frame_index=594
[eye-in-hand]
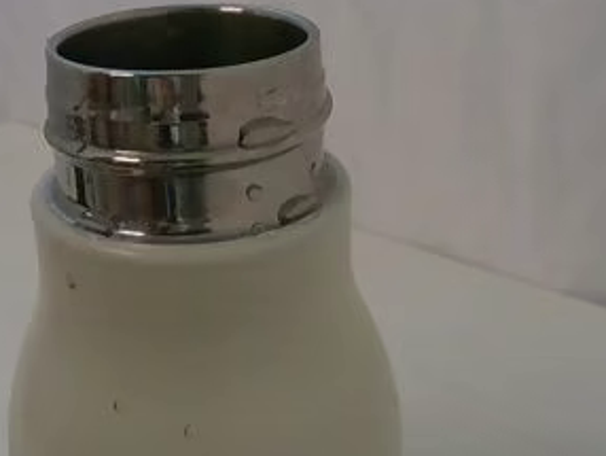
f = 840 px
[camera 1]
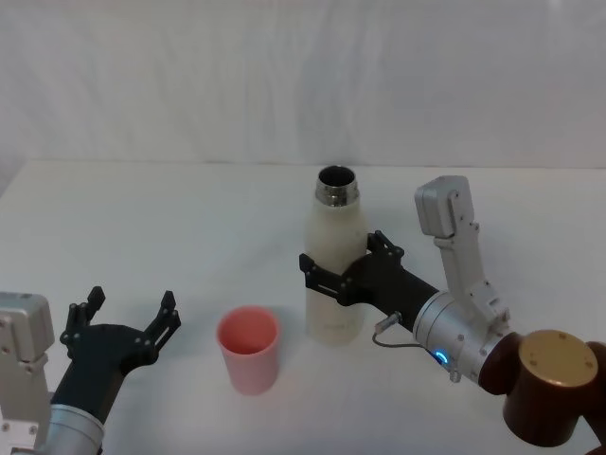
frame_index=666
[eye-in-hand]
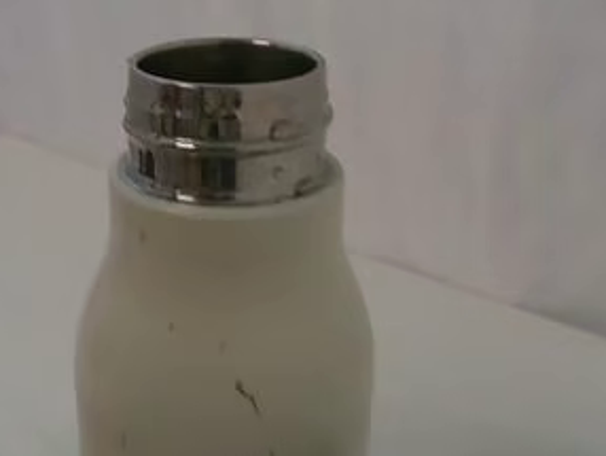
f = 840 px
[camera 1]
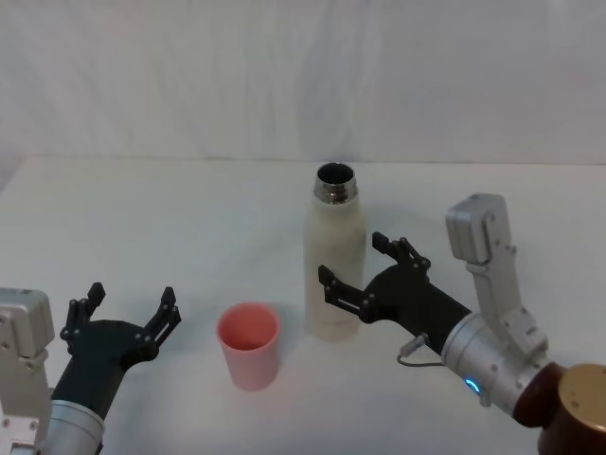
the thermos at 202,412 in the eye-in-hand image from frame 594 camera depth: 11.8 cm.
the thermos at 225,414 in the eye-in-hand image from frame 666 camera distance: 14.7 cm.
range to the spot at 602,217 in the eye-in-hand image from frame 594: 45.1 cm.
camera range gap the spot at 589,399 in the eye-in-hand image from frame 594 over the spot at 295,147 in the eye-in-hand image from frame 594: 28.1 cm.
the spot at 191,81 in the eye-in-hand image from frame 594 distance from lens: 10.7 cm.
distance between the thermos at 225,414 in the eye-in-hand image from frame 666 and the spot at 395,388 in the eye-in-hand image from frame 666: 31.2 cm.
